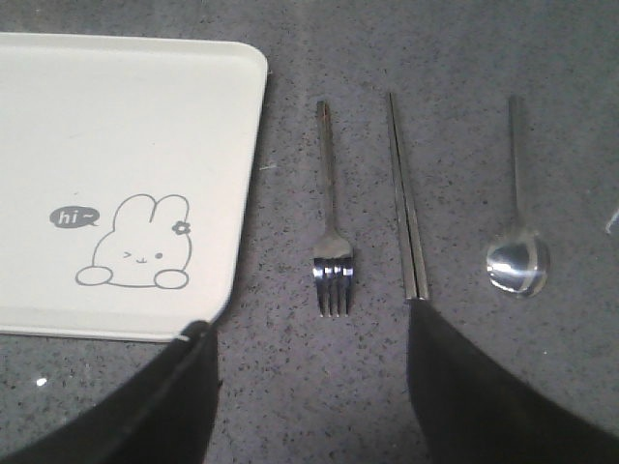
[INFO] tool tip to the fork along axis: 175mm.
[INFO] side offset the fork: 12mm to the right.
